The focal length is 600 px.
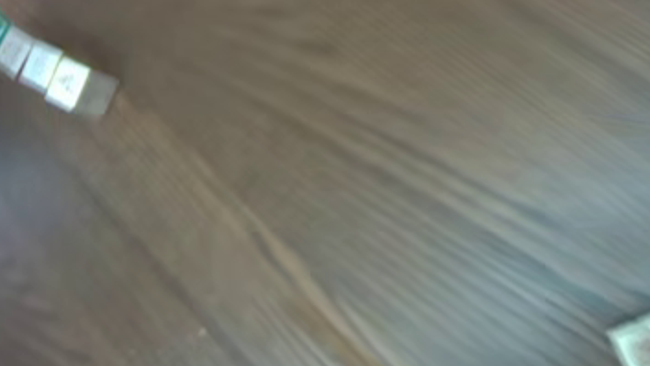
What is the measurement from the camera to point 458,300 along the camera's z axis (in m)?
0.337

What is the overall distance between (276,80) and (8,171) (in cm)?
25.3

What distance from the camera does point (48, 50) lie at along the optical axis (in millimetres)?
477

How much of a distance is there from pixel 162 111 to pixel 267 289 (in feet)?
0.521

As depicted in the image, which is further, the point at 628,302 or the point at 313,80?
the point at 313,80

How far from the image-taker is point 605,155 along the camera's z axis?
31.1cm

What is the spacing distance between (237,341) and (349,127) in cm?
15.8

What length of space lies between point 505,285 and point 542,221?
0.138ft

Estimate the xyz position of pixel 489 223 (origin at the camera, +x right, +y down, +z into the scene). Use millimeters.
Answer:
(96, 23, 335)

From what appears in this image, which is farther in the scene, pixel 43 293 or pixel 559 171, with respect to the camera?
pixel 43 293

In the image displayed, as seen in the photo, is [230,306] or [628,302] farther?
[230,306]

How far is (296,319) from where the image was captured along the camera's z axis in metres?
0.385

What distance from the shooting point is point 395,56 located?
381mm

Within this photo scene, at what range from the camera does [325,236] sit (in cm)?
38.4

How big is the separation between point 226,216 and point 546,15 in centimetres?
24.4

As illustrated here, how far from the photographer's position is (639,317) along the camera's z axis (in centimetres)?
29.0

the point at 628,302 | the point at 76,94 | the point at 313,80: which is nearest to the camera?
the point at 628,302

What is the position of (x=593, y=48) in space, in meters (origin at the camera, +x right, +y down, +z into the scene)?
(0.153, -0.077, 0.323)

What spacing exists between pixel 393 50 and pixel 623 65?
5.53 inches

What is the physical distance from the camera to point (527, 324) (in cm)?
31.6

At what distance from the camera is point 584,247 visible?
1.012ft

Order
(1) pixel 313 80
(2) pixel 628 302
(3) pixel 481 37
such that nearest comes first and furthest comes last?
1. (2) pixel 628 302
2. (3) pixel 481 37
3. (1) pixel 313 80

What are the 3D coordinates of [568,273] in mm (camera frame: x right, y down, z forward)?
(134, 50, 310)
